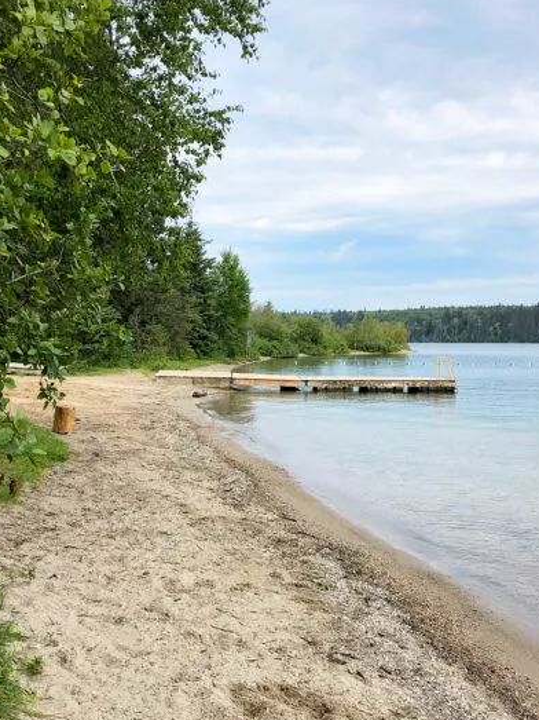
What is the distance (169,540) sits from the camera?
8.16m

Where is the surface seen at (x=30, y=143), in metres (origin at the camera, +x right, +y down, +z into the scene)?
(-1.03, -0.93, 2.80)

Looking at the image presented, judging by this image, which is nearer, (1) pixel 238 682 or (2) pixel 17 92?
(2) pixel 17 92

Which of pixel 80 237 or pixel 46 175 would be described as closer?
pixel 46 175

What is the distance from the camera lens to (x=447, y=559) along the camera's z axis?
9.96 metres

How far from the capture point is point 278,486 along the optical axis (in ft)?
45.8

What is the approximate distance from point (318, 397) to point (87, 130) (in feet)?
106

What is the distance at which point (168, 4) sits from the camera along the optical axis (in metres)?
10.4

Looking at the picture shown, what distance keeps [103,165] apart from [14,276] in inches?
28.8

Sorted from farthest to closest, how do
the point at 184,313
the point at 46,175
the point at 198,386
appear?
the point at 184,313, the point at 198,386, the point at 46,175

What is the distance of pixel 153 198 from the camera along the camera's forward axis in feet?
35.9

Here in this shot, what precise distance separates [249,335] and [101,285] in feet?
227

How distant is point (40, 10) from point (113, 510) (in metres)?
7.07

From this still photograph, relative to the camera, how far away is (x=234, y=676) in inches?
198

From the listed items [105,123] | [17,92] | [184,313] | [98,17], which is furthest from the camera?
[184,313]

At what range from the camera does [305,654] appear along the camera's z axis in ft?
18.5

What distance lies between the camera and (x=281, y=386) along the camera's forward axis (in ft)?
144

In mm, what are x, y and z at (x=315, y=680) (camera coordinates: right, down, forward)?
(355, 2470, 5179)

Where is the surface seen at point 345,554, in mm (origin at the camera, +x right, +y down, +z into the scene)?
(1057, 2681, 9219)

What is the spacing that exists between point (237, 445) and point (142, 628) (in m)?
14.4

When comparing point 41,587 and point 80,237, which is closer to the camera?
point 80,237

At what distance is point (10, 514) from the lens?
25.6ft

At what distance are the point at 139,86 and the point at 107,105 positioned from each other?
894 mm
